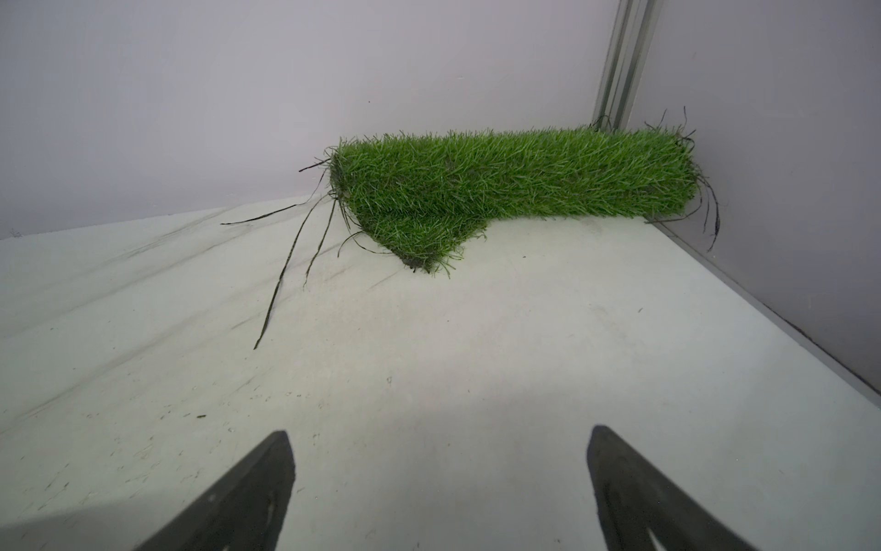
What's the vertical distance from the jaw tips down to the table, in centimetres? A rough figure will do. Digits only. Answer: 7
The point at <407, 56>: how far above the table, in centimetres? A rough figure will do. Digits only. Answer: 12
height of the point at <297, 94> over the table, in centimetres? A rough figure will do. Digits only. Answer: 10
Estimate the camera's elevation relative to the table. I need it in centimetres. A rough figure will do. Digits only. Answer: 17
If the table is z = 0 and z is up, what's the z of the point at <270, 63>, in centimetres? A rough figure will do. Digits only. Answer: 12
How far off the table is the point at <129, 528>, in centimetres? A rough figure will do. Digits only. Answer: 0
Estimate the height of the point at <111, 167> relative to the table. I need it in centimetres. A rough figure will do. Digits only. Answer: 5
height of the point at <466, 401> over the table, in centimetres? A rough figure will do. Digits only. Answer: 0
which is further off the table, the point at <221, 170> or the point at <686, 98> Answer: point at <686, 98>
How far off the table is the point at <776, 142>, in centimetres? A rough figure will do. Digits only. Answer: 7
